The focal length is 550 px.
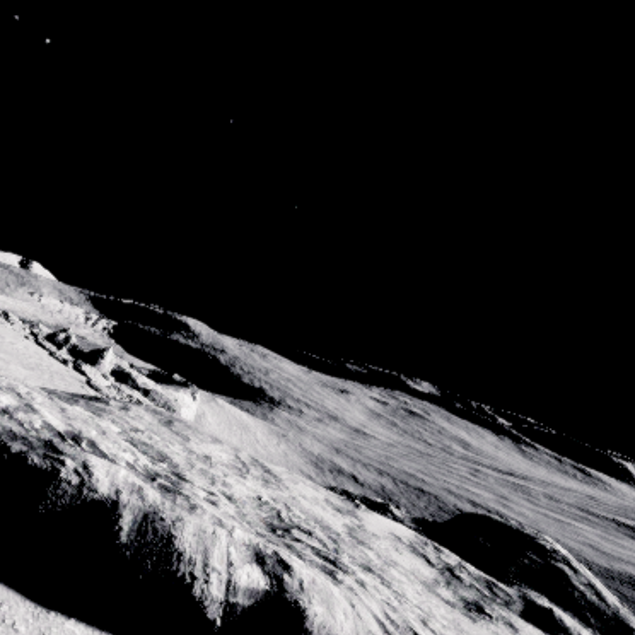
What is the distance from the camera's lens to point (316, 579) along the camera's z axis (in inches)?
256

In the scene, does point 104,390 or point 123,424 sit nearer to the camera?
point 123,424

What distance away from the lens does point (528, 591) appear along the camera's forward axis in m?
15.1

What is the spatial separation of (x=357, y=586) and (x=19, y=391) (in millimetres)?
5654

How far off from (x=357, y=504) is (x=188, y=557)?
11.2m

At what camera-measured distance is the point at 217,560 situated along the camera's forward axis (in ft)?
18.4

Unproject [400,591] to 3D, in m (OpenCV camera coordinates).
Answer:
(1.43, 5.08, 10.18)

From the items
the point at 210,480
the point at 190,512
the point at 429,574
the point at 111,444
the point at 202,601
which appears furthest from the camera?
the point at 429,574

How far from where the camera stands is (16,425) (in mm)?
5801

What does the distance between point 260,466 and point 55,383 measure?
6355 mm

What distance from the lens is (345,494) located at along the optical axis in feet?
60.6

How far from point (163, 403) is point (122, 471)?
161 feet

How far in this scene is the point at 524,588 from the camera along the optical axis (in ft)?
50.4

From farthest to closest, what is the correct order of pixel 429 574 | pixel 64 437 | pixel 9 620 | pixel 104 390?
pixel 104 390 > pixel 429 574 > pixel 64 437 > pixel 9 620

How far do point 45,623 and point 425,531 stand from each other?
14911 mm

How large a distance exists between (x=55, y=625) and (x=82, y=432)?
10.9ft

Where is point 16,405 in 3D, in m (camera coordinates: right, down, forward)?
(-3.78, 1.12, 6.31)

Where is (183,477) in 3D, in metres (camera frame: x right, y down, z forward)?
(-2.47, 2.92, 9.52)

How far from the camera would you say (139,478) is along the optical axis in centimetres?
642

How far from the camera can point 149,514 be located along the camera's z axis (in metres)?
5.47

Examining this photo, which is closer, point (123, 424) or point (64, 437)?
point (64, 437)

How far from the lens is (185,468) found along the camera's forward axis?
10669mm

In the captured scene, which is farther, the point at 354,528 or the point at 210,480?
the point at 354,528
